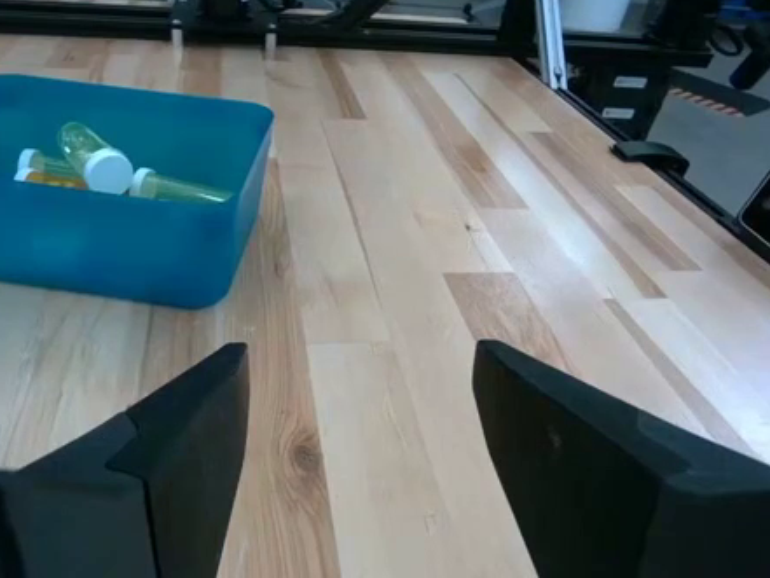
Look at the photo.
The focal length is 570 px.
how far is the yellow-green bottle @ (96, 159) in front of gripper along the direction its pointing
Answer in centimetres.
21.1 cm

Gripper needs to go left or right to reach the yellow-green bottle @ (96, 159)?
left

Give the up/down error between the gripper's forward axis and the yellow-green bottle @ (96, 159), measured in the wrist camera view. Answer in centimetres.
up by 0.7 cm

